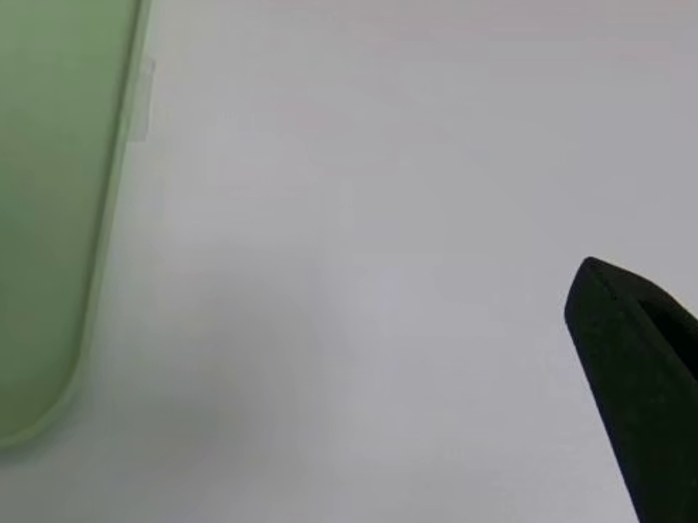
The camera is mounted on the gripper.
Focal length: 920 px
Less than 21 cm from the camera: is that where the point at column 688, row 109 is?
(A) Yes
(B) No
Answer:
(B) No
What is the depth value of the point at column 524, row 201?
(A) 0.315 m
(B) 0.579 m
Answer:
(A) 0.315 m
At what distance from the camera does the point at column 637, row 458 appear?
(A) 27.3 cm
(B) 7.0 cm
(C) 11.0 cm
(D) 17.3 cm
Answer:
(C) 11.0 cm
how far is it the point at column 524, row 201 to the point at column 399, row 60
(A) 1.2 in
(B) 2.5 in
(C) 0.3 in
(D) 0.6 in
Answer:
(B) 2.5 in
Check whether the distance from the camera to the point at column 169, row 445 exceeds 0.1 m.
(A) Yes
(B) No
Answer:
(A) Yes
